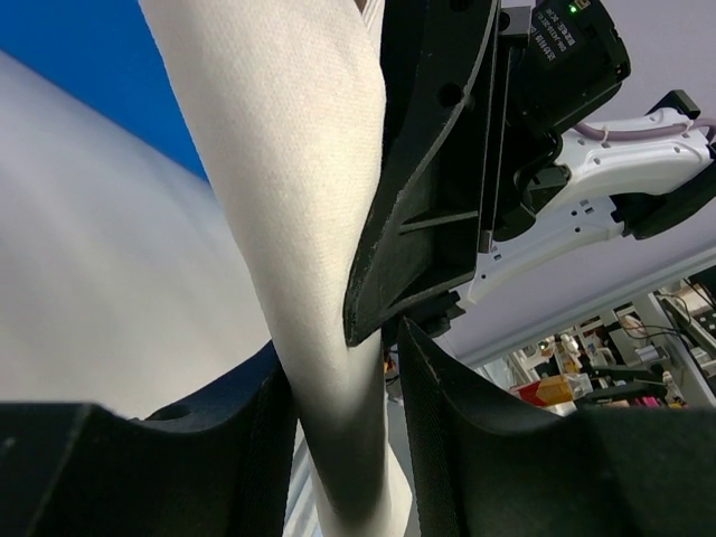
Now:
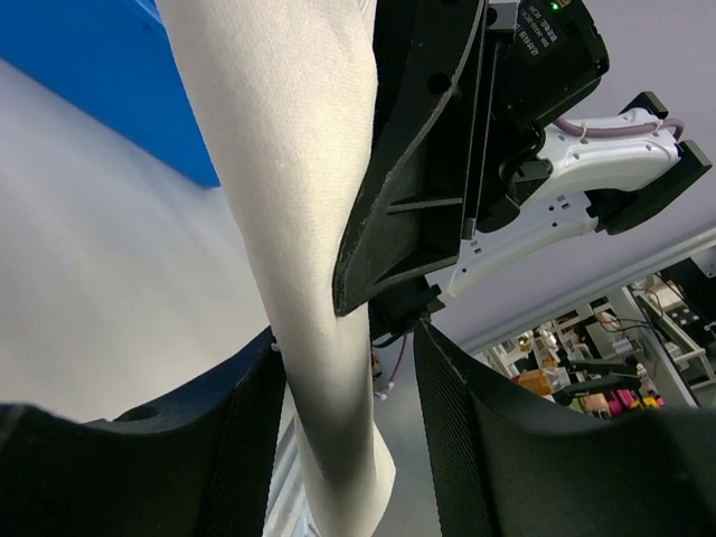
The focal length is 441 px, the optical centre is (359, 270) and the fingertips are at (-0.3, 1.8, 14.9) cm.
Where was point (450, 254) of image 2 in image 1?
[466, 270]
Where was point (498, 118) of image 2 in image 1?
[513, 124]
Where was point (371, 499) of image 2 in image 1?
[386, 531]
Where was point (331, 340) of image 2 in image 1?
[342, 375]
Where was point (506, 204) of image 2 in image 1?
[521, 212]
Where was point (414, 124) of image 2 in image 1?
[425, 139]
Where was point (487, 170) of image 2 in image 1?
[502, 180]
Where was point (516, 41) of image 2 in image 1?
[531, 46]
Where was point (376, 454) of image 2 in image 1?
[391, 485]
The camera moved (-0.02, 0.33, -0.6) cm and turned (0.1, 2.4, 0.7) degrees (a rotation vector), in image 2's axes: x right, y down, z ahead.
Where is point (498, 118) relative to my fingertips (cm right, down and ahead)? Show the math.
Match in image 1: (513, 124)
Lens distortion: small
With the camera's turn undone = (513, 124) rotated by (-0.1, -2.4, -0.7) degrees = (491, 125)
Disparity in x = 491 - 498 = -7 px, too small to triangulate
Depth ≈ 24.5 cm
Right of the camera ≈ 7.8 cm
Down from the camera ≈ -8.6 cm
Offset = (right, down, depth) - fingertips = (7.8, -8.6, 24.5) - (-0.3, 1.8, 14.9) = (8.1, -10.4, 9.6) cm
Between the fingers? no
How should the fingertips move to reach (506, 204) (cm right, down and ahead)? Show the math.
Match in image 1: (521, 212)
Lens distortion: small
With the camera's turn undone = (521, 212) rotated by (-0.1, -2.4, -0.7) degrees = (500, 212)
Disparity in y = 212 - 204 = 8 px, too small to triangulate
Depth ≈ 30.2 cm
Right of the camera = (x - centre x) × depth / focal length = (506 - 359) × 30.2 / 441 = 10.1 cm
Down from the camera = (y - centre y) × depth / focal length = (204 - 270) × 30.2 / 441 = -4.5 cm
Offset = (right, down, depth) - fingertips = (10.1, -4.5, 30.2) - (-0.3, 1.8, 14.9) = (10.4, -6.3, 15.3) cm
Between the fingers? no
